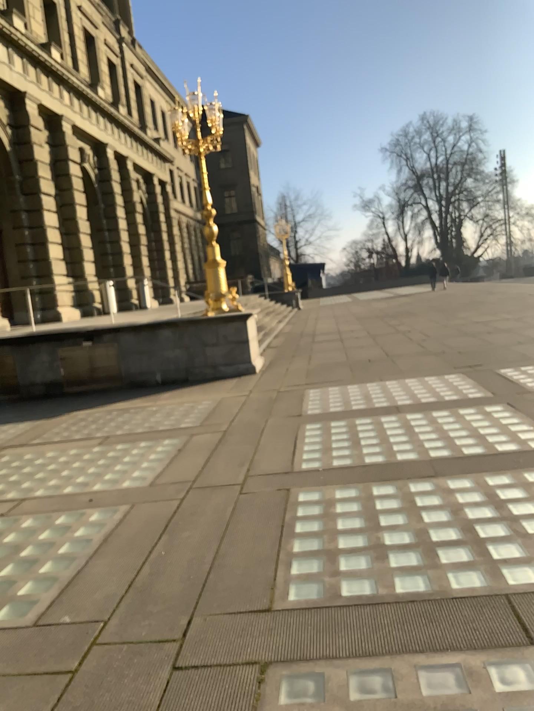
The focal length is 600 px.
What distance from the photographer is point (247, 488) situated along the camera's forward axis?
4559 millimetres

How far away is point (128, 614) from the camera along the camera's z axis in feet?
9.92

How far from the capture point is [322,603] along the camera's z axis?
2.91 m

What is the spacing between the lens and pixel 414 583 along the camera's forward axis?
3.00 m

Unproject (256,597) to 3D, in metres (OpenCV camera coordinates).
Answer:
(-0.05, 1.27, 3.04)

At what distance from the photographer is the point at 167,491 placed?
15.5ft

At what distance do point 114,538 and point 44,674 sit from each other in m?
1.36

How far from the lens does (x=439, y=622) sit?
2.65m

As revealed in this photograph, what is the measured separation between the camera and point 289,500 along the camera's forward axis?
4.26 metres

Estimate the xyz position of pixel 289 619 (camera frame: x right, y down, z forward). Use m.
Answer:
(0.11, 1.27, 2.80)

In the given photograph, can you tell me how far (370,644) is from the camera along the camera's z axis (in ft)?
8.34

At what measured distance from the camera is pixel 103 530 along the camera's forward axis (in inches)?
162

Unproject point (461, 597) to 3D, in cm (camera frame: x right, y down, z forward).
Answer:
(92, 118, 282)

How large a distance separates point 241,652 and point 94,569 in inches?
51.9
